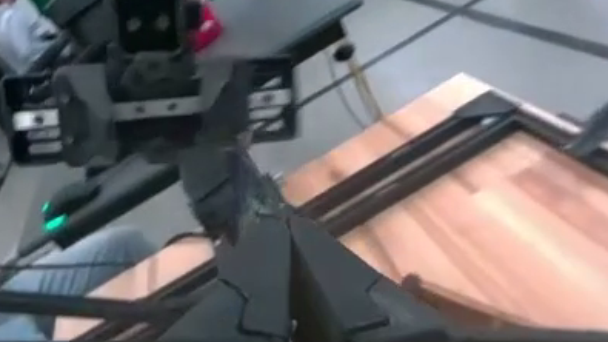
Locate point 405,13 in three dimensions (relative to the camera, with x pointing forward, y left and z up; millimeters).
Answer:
(3194, -622, 990)

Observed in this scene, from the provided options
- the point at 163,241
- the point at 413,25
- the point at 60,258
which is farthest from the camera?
the point at 413,25

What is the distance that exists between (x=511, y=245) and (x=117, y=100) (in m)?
0.424

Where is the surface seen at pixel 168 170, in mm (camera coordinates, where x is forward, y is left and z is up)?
(882, 247, 1)

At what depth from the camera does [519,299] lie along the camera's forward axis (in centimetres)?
49.5

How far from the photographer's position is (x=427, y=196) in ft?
2.121

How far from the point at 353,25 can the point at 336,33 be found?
8.567 feet

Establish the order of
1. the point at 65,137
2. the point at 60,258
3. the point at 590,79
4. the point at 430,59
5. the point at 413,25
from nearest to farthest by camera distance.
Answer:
1. the point at 65,137
2. the point at 60,258
3. the point at 590,79
4. the point at 430,59
5. the point at 413,25

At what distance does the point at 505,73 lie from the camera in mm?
2284

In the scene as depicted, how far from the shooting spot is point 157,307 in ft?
2.046

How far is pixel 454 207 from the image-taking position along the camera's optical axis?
615 mm

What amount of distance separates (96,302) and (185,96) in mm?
399

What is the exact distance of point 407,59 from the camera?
273.9 cm

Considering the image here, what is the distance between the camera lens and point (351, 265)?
0.268 ft

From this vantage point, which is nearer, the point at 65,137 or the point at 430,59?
the point at 65,137

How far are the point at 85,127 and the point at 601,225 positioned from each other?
1.585 feet

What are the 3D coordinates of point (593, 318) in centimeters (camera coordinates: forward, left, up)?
(45.7, -24.0, -12.3)

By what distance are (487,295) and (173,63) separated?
1.234 ft

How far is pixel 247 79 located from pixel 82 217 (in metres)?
0.689

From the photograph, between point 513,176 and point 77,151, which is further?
point 513,176

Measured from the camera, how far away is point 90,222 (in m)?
0.875

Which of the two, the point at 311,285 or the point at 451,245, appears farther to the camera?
the point at 451,245

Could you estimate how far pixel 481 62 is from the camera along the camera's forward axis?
2429mm
